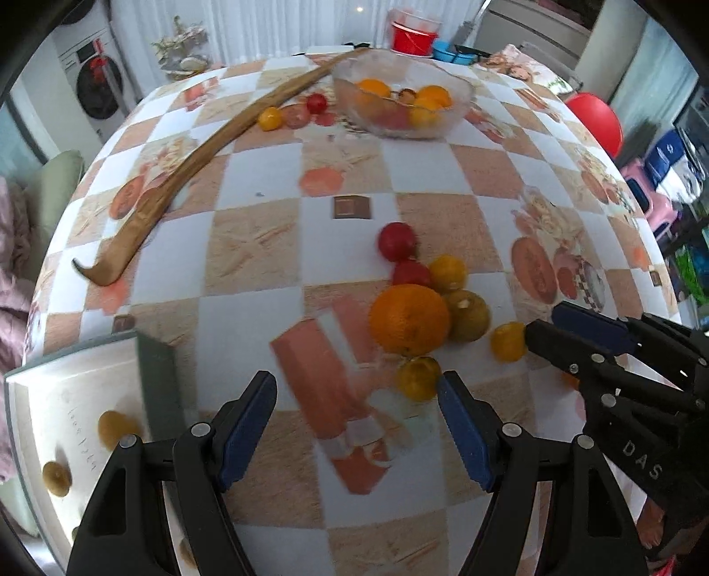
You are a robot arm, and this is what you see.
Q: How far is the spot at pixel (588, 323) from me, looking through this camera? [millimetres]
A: I'd say 115 mm.
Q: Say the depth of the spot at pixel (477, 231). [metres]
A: I'd say 0.172 m.
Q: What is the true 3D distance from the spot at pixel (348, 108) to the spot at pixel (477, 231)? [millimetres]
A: Around 140 mm.
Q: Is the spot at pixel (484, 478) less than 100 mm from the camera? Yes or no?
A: yes
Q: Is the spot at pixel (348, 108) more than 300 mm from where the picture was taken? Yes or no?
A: no
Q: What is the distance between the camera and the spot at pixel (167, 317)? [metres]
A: 0.139 m or so.
